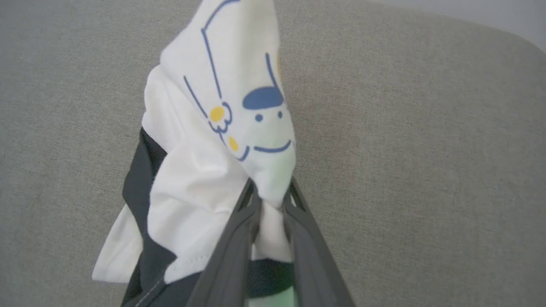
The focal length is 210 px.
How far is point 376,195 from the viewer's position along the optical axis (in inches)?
7.52

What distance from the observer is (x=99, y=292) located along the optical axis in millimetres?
180

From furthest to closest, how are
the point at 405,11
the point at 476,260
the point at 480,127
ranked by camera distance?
the point at 405,11 → the point at 480,127 → the point at 476,260

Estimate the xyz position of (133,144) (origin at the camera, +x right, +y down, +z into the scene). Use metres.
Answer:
(-0.135, -0.008, 0.205)

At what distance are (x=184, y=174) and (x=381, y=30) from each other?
0.296 m

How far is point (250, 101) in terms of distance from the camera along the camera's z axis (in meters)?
0.074

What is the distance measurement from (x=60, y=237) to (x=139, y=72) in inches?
7.18

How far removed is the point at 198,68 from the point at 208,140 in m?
0.032

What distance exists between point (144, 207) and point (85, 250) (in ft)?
0.331

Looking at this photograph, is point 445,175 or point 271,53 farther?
point 445,175

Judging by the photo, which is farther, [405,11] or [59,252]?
[405,11]

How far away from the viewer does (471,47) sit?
259mm

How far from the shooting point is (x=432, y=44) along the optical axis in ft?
0.843

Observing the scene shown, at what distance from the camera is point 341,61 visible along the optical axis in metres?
0.242

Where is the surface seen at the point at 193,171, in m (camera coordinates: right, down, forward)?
(-0.037, 0.009, 0.101)

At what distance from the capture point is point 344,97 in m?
0.224

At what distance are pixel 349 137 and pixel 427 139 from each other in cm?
7.9

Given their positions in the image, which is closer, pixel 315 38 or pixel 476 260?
pixel 476 260

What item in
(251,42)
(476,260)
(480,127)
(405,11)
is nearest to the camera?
(251,42)

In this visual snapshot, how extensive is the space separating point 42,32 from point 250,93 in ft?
1.301

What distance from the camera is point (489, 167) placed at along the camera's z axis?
201mm

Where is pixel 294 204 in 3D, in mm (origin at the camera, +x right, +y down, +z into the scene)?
(8, 20, 80)

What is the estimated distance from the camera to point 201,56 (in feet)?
0.261
